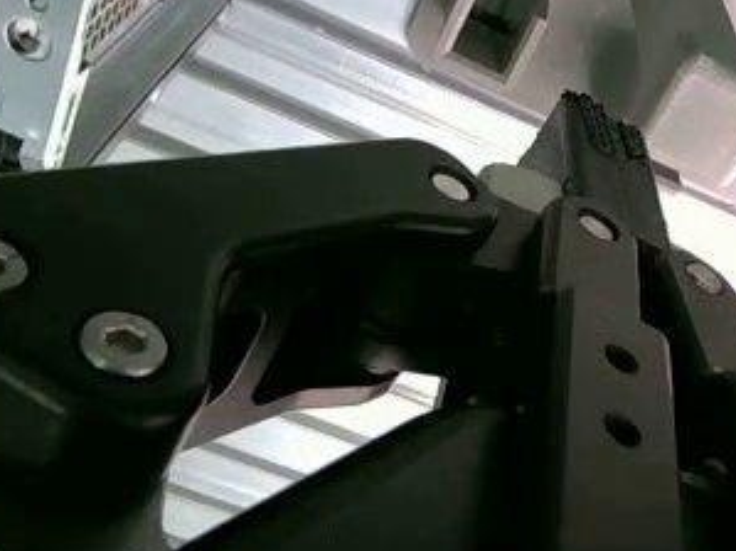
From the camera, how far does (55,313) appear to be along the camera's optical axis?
0.259 feet

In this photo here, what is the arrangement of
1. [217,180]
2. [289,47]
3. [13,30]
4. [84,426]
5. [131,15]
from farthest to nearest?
[289,47], [131,15], [13,30], [217,180], [84,426]

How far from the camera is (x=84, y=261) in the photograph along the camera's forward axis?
0.278 feet

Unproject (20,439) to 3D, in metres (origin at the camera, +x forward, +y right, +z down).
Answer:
(0.075, -0.025, 0.012)

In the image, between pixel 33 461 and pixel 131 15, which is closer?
pixel 33 461

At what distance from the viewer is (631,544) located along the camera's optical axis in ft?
0.236

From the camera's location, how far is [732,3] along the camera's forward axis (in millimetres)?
337

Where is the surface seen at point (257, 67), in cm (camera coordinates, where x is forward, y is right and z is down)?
(39.4, -4.3, -8.3)

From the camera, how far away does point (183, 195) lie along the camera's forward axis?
97mm

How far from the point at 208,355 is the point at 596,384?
0.034 meters

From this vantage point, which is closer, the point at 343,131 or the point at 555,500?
the point at 555,500

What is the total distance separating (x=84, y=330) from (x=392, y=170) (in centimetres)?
4.8

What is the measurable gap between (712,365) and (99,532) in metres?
0.066

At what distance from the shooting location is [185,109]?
0.409 metres

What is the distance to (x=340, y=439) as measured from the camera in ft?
1.653

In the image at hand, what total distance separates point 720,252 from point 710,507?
342 millimetres

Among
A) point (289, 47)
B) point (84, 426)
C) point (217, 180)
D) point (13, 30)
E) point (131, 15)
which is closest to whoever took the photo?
point (84, 426)

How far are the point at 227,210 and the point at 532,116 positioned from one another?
304 mm

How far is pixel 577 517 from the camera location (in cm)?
7.2

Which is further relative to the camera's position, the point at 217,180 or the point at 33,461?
the point at 217,180

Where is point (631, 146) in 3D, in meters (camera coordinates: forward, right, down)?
(0.158, 0.044, -0.022)

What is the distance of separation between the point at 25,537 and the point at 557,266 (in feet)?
0.193

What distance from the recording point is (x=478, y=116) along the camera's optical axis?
0.389 meters
